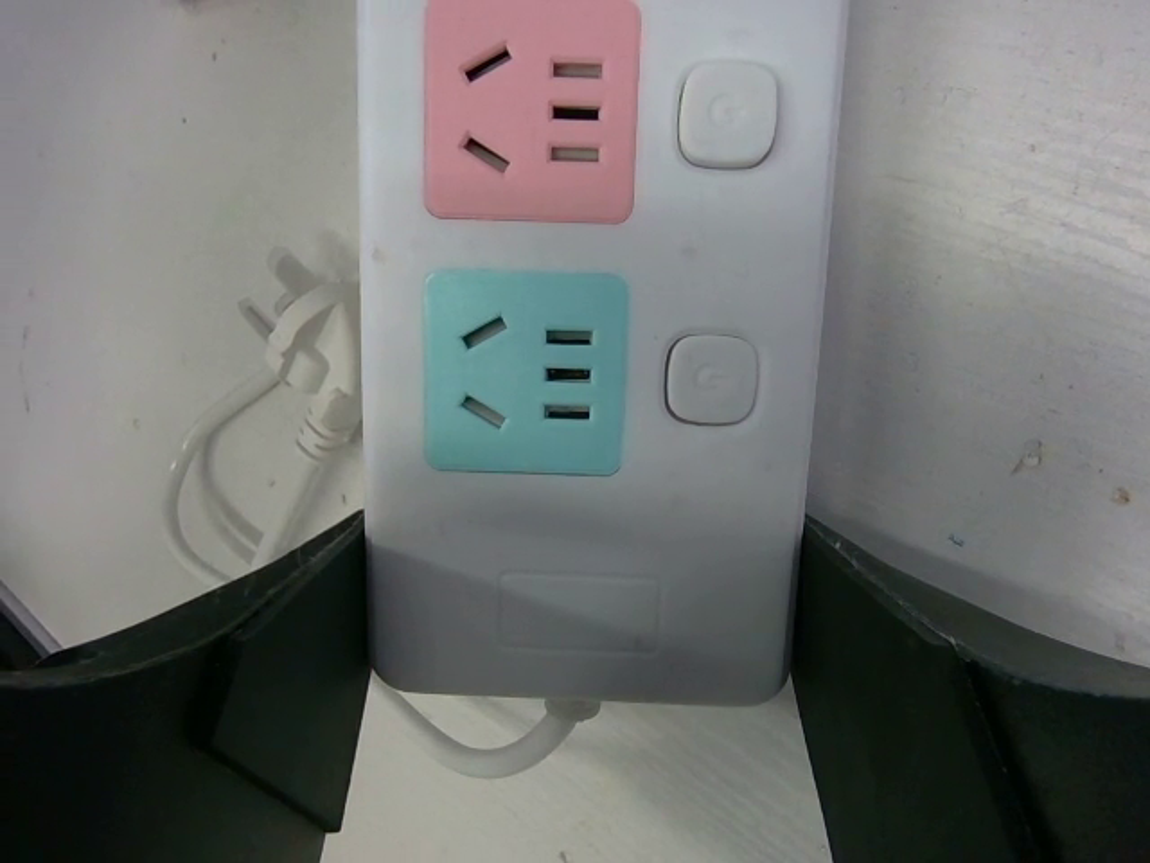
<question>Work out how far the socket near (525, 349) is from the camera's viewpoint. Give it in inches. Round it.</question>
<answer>The depth of the socket near (525, 349) is 5 inches.</answer>
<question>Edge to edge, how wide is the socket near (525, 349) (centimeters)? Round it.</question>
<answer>The socket near (525, 349) has a width of 3 centimeters.</answer>
